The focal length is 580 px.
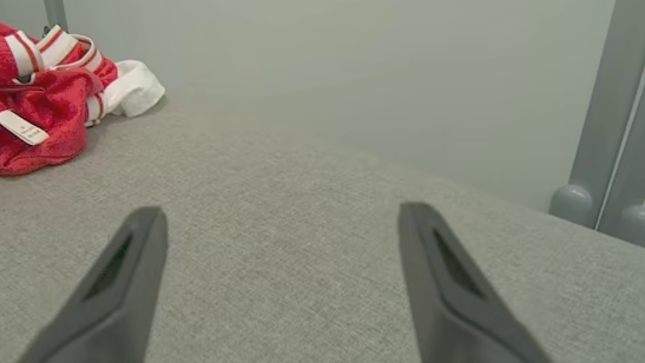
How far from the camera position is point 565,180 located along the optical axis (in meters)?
0.641

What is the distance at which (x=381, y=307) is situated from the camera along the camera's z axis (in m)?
0.262

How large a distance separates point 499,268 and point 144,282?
235mm

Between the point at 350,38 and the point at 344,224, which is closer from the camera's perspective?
the point at 344,224

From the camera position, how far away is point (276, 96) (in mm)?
853

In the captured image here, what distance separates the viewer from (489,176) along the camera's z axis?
692 millimetres

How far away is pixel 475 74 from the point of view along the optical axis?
0.654 metres

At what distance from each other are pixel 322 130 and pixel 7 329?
613 millimetres

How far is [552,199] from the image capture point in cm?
65.0

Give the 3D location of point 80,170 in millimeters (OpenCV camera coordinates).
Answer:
(-158, -7, 366)

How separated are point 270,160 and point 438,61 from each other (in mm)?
350

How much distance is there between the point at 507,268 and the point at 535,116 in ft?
1.237

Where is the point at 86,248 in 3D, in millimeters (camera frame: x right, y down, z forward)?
(-121, 35, 290)

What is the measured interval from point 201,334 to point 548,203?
20.30 inches

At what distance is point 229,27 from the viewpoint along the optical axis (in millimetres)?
860

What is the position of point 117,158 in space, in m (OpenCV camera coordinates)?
(-0.138, -0.015, 0.381)

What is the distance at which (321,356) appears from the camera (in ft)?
0.770

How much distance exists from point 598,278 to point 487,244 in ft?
0.174

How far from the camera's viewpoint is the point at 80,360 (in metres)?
0.074
